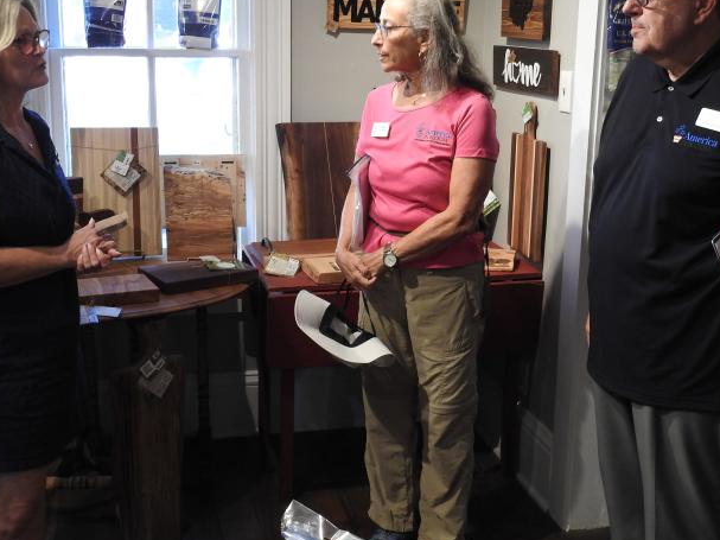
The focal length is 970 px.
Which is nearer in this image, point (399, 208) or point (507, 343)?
point (399, 208)

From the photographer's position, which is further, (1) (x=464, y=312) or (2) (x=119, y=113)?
(2) (x=119, y=113)

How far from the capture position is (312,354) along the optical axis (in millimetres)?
3107

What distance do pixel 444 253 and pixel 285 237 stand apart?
113 centimetres

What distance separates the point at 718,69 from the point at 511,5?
150 centimetres

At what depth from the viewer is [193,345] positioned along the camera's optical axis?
11.8ft

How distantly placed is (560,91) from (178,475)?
165 cm

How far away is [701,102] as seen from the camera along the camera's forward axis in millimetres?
1871

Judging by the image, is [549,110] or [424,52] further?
[549,110]

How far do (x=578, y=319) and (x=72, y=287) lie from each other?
1507mm

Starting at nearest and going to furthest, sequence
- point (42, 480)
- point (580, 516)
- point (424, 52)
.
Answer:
point (42, 480), point (424, 52), point (580, 516)

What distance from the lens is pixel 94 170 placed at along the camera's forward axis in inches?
132

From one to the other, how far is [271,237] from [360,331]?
101cm

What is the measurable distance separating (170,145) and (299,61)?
57 cm

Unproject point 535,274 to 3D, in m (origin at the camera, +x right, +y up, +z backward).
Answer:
(0.57, -0.01, -3.15)

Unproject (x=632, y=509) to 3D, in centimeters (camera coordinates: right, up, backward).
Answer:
(62, -54, -221)

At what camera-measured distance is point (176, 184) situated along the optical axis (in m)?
3.47

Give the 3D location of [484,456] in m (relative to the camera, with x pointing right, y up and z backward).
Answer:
(0.46, -0.69, -3.62)

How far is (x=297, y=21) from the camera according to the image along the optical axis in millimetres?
3461

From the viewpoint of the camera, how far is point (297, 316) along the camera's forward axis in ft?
8.87

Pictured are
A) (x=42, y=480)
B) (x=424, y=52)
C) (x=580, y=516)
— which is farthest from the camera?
(x=580, y=516)

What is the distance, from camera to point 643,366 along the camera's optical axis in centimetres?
202

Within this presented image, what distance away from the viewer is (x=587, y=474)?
3.03 metres
